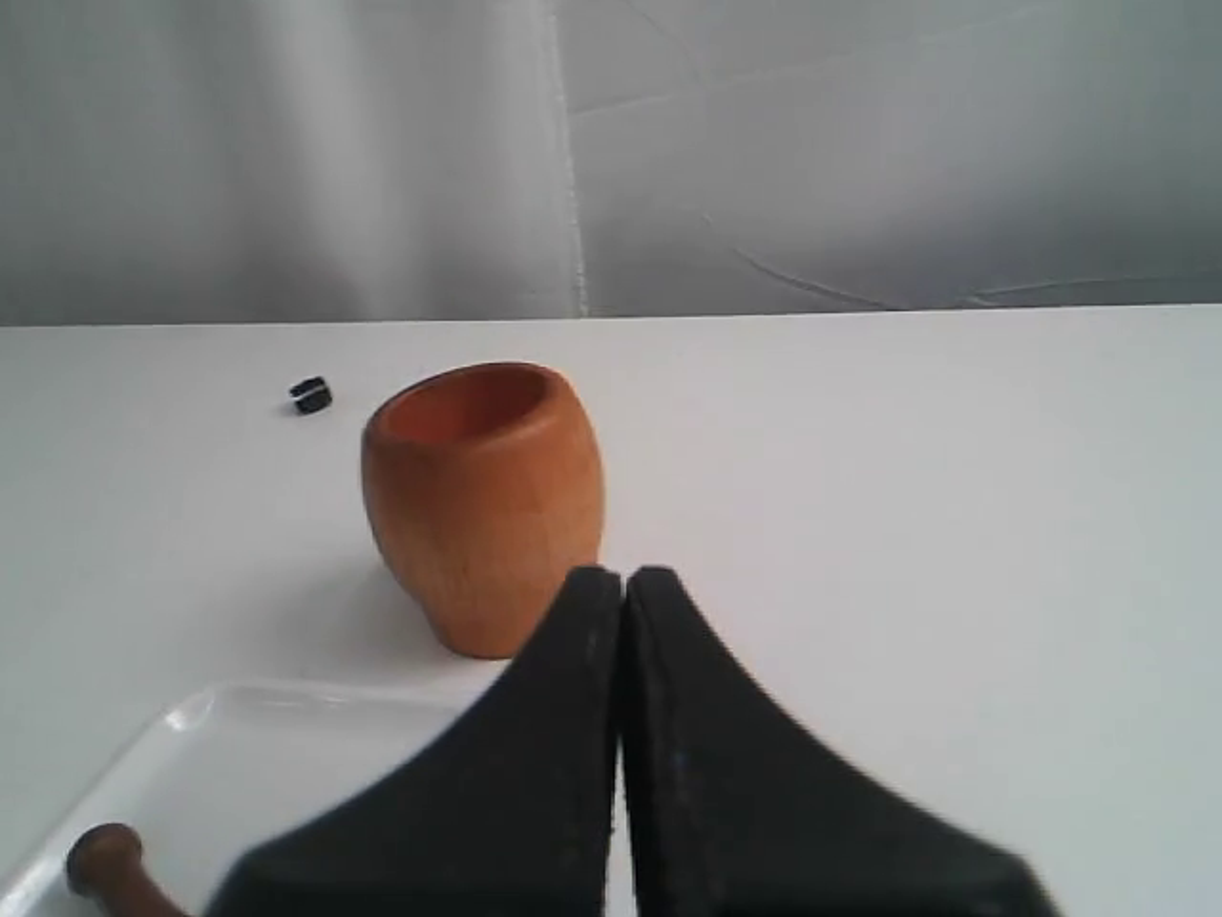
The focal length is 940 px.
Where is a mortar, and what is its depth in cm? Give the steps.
Location: (484, 501)
Edges: (376, 542), (604, 480)
Apparent size = √((604 - 376)² + (542 - 480)²) = 236 px
Physical size ≈ 10.2 cm
Depth = focal length · physical size / apparent size = 940 · 10.2 / 236 = 40.6 cm
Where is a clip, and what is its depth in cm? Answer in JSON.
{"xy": [312, 396], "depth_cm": 68.8}
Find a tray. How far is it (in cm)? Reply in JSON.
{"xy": [231, 765], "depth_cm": 39.3}
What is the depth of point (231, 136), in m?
0.886
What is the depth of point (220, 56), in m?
0.846
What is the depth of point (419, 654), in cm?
43.8
